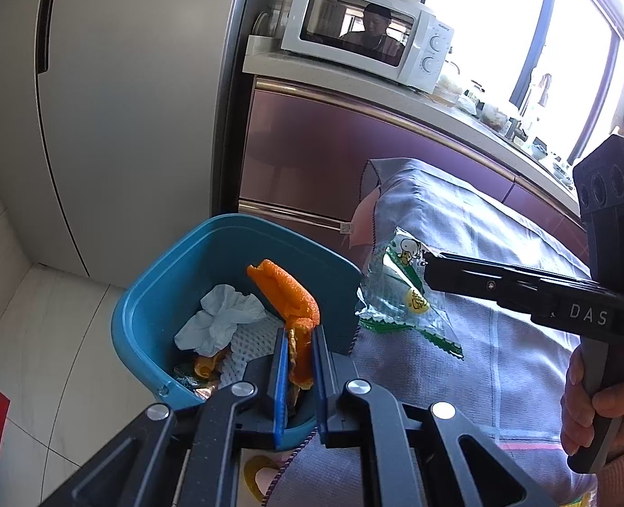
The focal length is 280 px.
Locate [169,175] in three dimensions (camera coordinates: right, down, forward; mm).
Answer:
(-311, -175, 533)

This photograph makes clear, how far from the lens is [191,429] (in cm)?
6.3

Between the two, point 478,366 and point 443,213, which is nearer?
point 478,366

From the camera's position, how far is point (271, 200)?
0.696 meters

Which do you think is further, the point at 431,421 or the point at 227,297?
the point at 227,297

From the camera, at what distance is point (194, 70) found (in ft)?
1.250

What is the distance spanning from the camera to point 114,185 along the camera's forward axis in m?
0.538

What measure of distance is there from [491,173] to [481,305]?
0.582m

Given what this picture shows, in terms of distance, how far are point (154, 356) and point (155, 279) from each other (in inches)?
3.35

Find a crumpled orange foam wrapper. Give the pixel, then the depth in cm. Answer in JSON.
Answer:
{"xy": [286, 298], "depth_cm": 14.5}

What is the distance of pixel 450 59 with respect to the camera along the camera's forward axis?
78.4cm

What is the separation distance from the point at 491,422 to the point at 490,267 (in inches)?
4.23

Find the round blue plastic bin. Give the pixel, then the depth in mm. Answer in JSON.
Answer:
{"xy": [147, 306], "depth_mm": 210}

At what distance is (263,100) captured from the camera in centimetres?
51.5

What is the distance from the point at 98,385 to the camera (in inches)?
23.50

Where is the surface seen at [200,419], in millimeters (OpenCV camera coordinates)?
(-31, 46, 62)

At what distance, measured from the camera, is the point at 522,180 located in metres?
0.602

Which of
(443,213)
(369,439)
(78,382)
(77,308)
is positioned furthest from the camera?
(77,308)

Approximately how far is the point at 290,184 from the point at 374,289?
0.565 meters
